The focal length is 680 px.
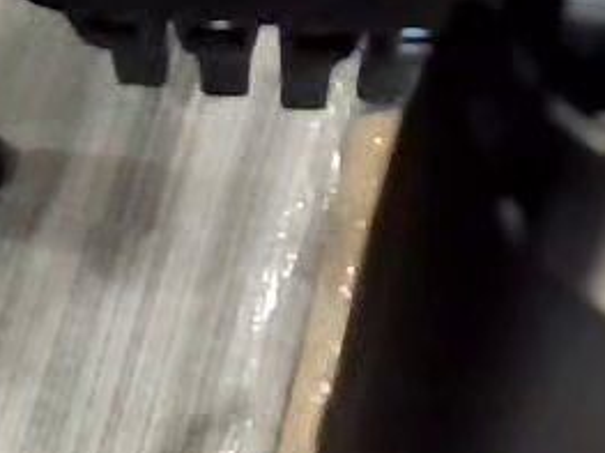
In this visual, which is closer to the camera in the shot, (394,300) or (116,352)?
(394,300)

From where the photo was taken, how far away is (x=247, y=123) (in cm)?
59.2

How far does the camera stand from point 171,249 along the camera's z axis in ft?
1.91

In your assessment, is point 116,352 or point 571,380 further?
point 116,352

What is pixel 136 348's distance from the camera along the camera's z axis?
1.914 feet

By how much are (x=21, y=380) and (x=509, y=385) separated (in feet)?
1.88

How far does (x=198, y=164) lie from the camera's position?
0.58m

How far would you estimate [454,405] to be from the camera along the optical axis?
2.13 inches

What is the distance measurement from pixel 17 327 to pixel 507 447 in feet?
1.83

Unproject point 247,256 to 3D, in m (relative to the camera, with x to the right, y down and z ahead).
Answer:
(-0.048, 0.026, 0.606)

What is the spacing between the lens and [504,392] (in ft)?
0.17

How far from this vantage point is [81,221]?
1.827 ft

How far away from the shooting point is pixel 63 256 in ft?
1.82

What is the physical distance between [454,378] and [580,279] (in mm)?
13

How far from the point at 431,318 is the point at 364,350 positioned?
12mm

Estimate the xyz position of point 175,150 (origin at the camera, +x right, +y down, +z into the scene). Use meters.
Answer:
(-0.107, -0.064, 0.575)

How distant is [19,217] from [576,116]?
551mm

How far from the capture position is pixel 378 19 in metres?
0.07

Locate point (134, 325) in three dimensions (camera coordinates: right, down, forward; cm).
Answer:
(-14.1, 8.2, 58.0)

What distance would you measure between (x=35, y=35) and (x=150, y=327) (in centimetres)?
25.9
